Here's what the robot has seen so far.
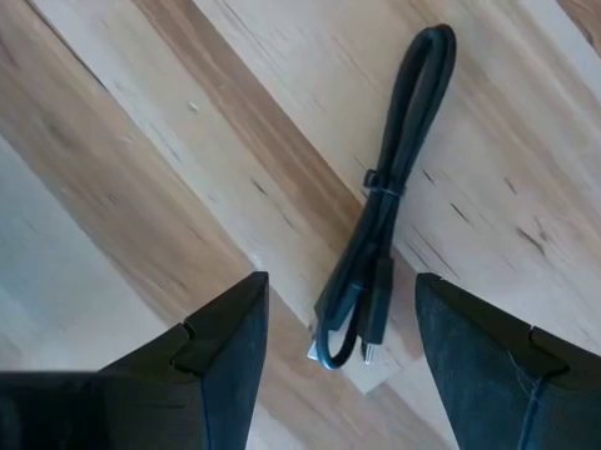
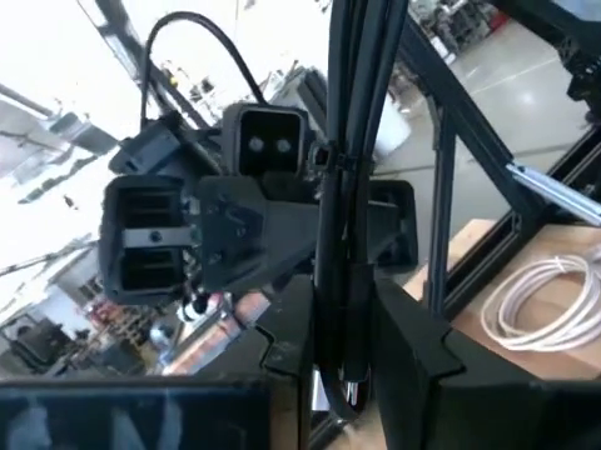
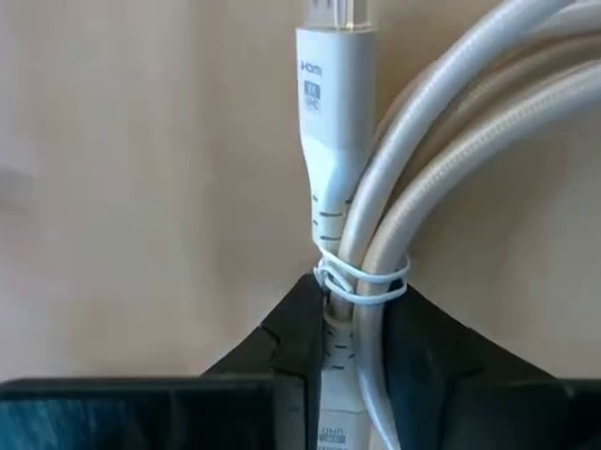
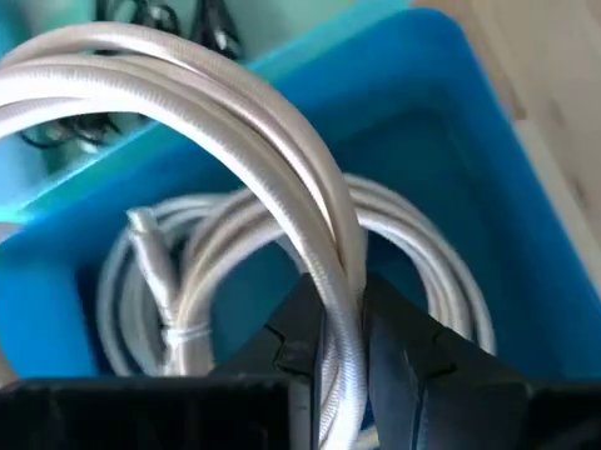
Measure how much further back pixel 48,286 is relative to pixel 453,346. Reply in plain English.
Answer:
Roughly 171 millimeters.
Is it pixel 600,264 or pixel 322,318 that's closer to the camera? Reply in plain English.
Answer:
Pixel 322,318 is in front.
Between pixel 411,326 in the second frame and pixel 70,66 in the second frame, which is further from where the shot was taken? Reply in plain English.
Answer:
Pixel 70,66 in the second frame is the farther one.
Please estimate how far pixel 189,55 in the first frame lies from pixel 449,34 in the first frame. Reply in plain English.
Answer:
It comes to 89 millimeters.
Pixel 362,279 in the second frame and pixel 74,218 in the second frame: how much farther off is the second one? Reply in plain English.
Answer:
I'd say 4488 millimeters.
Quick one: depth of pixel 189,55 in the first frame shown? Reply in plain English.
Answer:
Approximately 145 millimeters.
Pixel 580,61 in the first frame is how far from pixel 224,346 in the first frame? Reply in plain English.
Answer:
Looks like 141 millimeters.
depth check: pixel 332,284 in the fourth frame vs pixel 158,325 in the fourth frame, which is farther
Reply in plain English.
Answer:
Pixel 158,325 in the fourth frame is further.
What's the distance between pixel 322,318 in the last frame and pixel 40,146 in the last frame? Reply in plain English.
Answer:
Looks like 267 millimeters.
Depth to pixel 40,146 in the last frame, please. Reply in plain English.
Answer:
It's 270 millimeters away.
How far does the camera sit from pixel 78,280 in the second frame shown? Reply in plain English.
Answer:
Maybe 4519 millimeters.
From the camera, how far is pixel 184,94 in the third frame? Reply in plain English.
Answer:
Its depth is about 75 millimeters.
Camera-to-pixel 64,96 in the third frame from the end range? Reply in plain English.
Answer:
Roughly 3802 millimeters from the viewpoint.
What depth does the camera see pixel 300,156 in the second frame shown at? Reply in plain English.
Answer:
The camera is 265 millimeters from pixel 300,156 in the second frame shown.
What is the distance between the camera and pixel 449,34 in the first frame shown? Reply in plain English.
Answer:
Pixel 449,34 in the first frame shown sits about 128 millimeters away.
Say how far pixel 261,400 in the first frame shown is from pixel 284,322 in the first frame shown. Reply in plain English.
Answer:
Just about 34 millimeters.
